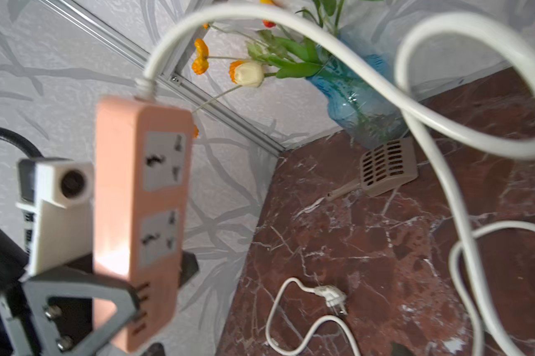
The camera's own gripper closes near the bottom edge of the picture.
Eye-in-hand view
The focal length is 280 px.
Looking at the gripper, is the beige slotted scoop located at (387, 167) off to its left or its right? right
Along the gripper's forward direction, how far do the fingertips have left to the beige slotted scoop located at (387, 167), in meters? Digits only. 0.389
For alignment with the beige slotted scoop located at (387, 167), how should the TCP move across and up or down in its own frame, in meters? 0.191 right and 0.086 down
